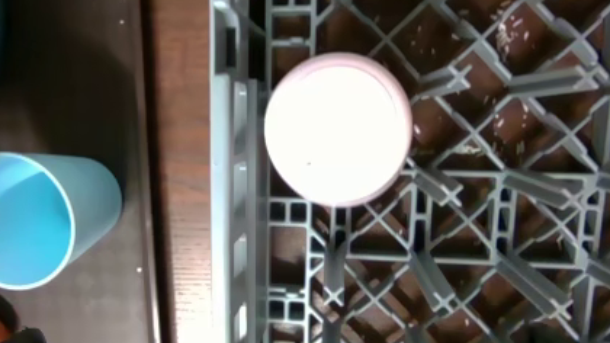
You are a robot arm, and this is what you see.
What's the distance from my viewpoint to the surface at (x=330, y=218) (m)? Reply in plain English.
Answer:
The surface at (x=330, y=218) lies at roughly 0.308 m from the camera.
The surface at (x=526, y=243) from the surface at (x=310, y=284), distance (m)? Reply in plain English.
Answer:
The direct distance between the surface at (x=526, y=243) and the surface at (x=310, y=284) works out to 0.135 m.
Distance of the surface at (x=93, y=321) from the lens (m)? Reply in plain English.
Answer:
The range from the camera to the surface at (x=93, y=321) is 0.337 m.
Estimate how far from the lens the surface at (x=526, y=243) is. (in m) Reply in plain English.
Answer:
The photo places the surface at (x=526, y=243) at a depth of 0.294 m.
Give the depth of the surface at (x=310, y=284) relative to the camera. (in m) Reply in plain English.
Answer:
The range from the camera to the surface at (x=310, y=284) is 0.308 m.
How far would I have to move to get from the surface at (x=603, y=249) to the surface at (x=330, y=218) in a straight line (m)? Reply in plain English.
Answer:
The distance separating the surface at (x=603, y=249) and the surface at (x=330, y=218) is roughly 0.166 m.
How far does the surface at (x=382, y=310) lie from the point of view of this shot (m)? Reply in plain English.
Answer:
The estimated depth of the surface at (x=382, y=310) from the camera is 0.301 m.
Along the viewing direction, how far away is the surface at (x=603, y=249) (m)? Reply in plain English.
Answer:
The camera is separated from the surface at (x=603, y=249) by 0.296 m.
